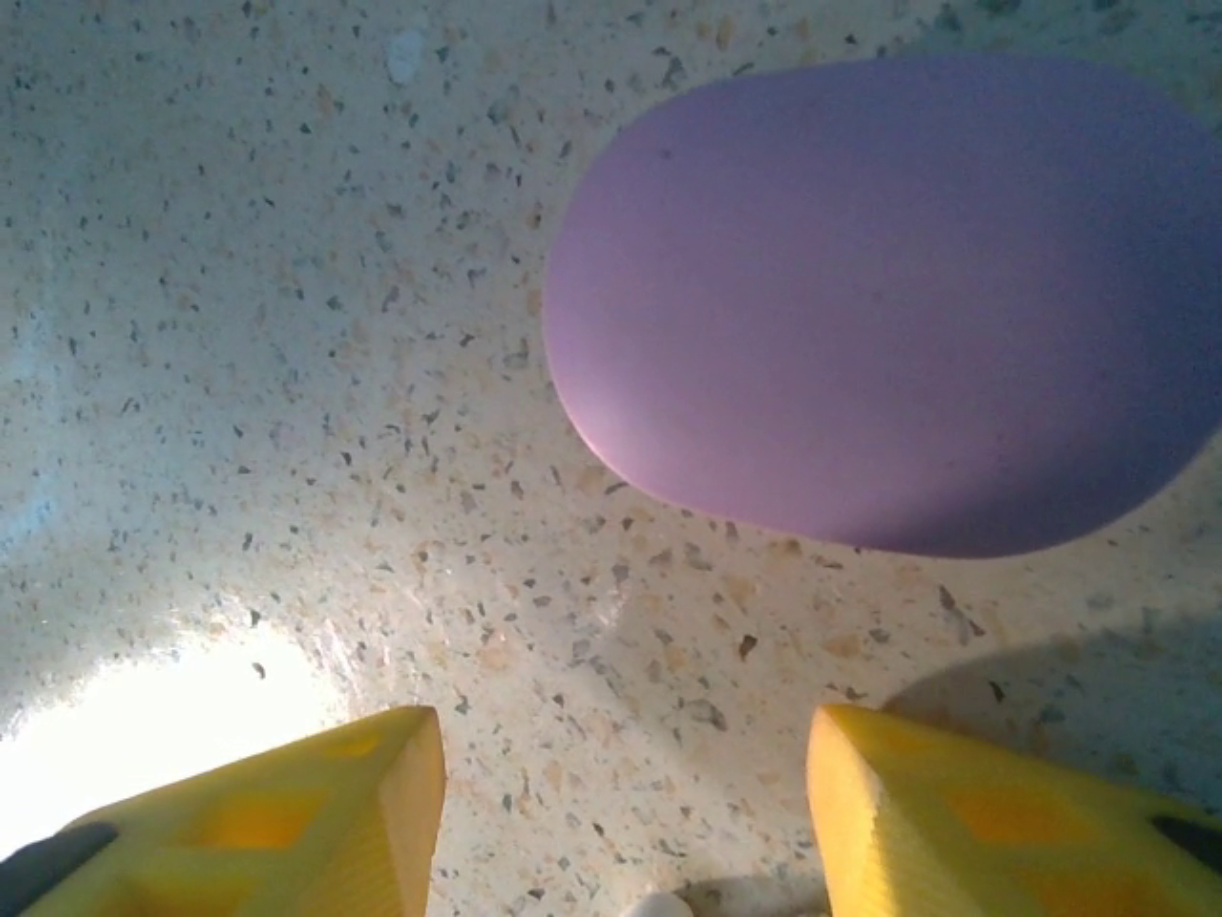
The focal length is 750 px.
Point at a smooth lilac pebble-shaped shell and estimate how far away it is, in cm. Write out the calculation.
Location: (879, 308)
Edge pixels: (882, 60), (882, 549)
Size in the image = 549 - 60 = 489 px
Actual size ≈ 4.1 cm
Distance = focal length * actual size / size in the image = 750 * 4.1 / 489 = 6.3 cm
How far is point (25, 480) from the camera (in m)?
0.193
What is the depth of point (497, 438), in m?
0.114
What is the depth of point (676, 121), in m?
0.069
